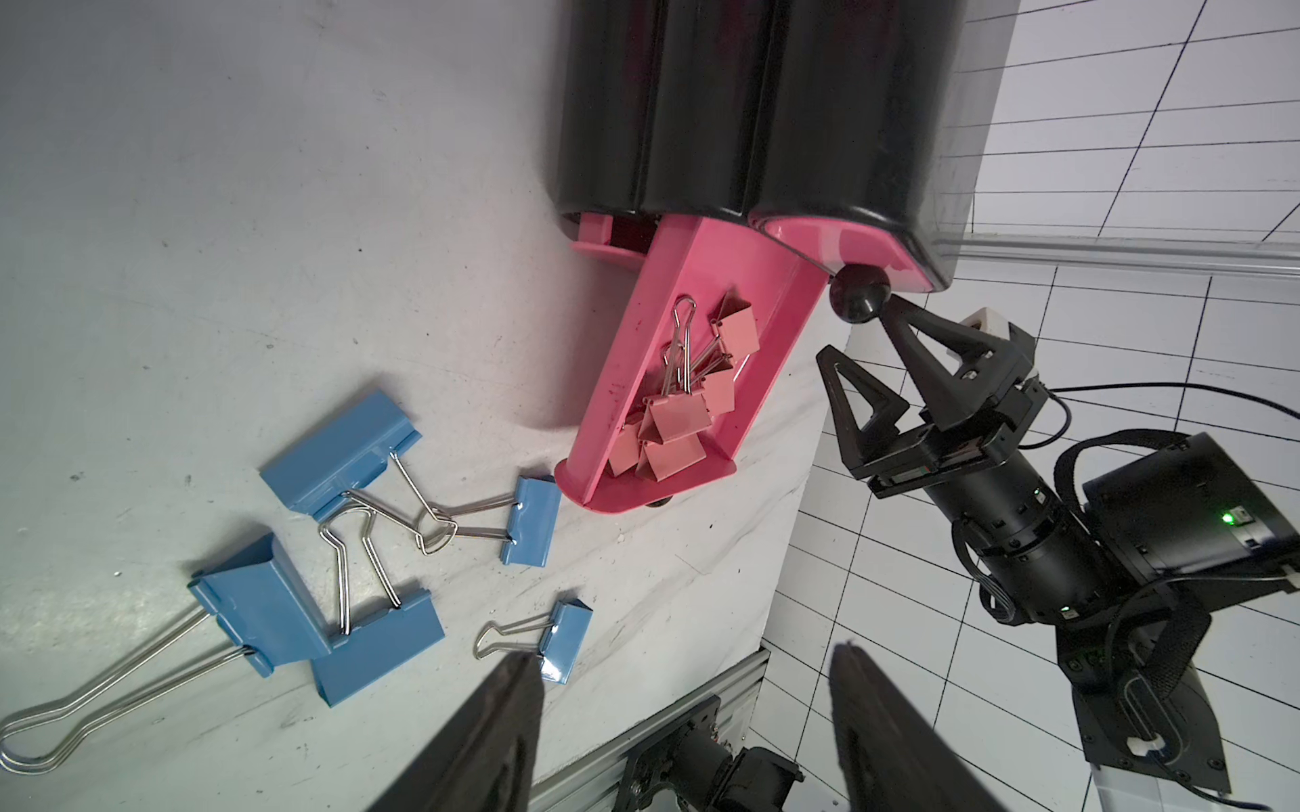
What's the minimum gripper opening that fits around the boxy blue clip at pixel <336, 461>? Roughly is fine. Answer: 3 cm
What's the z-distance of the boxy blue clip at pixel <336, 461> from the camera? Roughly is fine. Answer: 19 cm
